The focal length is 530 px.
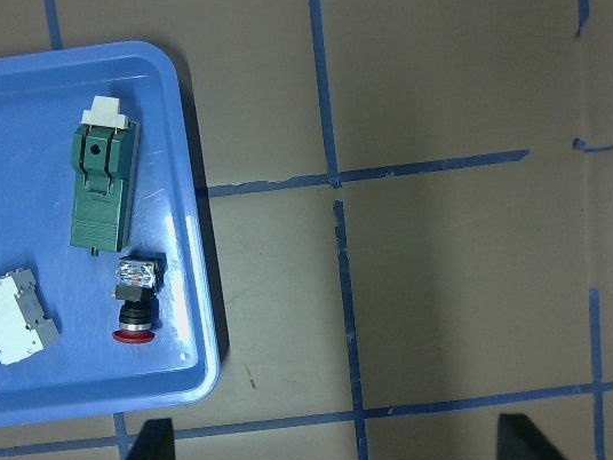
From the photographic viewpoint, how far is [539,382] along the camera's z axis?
0.537 metres

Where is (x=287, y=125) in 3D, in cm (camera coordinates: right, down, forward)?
(-1.8, -9.9, 50.2)

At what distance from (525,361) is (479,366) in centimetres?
4.6

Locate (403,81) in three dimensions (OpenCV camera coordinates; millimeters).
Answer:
(90, -138, 501)

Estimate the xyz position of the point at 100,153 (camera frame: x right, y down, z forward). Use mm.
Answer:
(-177, -65, 451)

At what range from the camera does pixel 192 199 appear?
1.566 feet

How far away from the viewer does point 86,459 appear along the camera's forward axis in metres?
0.531

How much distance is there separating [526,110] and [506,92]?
0.086ft

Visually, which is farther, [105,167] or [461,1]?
[461,1]

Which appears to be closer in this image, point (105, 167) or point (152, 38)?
point (105, 167)

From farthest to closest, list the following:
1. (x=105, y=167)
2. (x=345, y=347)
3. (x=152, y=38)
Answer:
1. (x=345, y=347)
2. (x=152, y=38)
3. (x=105, y=167)

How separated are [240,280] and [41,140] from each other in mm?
230

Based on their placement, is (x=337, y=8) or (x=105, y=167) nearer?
(x=105, y=167)

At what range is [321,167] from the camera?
50.7 centimetres

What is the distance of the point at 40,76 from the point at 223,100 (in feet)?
0.537

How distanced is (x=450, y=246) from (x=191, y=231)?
0.247 m

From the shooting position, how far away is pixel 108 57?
460 mm

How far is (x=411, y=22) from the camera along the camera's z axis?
0.496m

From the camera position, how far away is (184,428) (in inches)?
20.90

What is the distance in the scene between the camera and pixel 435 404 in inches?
21.10

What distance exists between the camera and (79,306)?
51.3 centimetres

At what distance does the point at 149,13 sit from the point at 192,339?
12.25 inches

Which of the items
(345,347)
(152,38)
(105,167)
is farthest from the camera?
(345,347)
